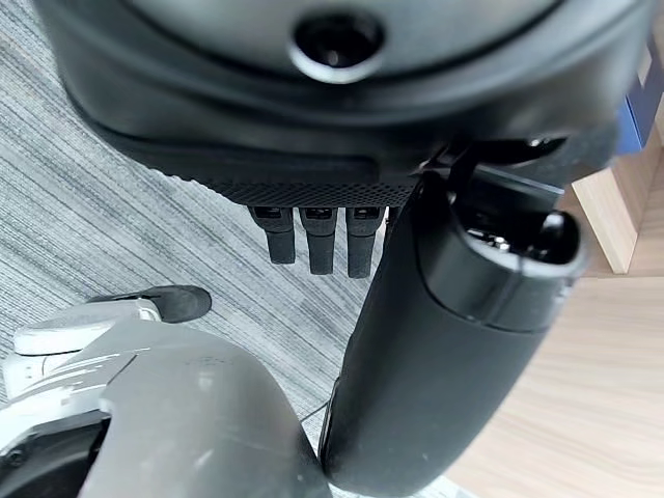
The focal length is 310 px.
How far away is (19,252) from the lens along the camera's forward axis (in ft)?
1.512

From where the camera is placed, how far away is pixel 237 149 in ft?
0.197

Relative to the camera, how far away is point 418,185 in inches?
2.53

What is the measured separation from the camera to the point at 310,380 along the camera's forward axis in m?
0.718

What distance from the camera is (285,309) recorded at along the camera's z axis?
68.6 cm

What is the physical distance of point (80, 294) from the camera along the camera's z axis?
1.637 ft

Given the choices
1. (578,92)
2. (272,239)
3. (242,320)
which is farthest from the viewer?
(242,320)

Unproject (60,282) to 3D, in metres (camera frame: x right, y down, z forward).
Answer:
(-0.443, 0.034, 0.487)

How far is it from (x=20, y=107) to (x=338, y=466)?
0.671 m

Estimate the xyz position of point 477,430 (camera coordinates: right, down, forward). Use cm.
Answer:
(3.2, 4.2, 7.8)

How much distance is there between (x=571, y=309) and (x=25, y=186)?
902 mm

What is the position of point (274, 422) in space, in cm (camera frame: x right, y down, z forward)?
(-2.2, 5.0, 9.7)

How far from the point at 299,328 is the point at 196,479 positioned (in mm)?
645

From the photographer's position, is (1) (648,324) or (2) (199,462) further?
(1) (648,324)

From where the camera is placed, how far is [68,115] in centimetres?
49.0

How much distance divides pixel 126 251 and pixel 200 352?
528 mm

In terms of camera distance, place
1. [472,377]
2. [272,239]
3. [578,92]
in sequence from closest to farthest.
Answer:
[578,92] → [472,377] → [272,239]

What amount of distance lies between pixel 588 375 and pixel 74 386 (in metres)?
0.629

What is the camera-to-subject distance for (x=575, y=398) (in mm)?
493

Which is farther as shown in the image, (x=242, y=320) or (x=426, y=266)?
(x=242, y=320)

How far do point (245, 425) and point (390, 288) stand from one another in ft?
0.199

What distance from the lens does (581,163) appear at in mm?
57

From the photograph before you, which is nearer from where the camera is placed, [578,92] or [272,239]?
[578,92]
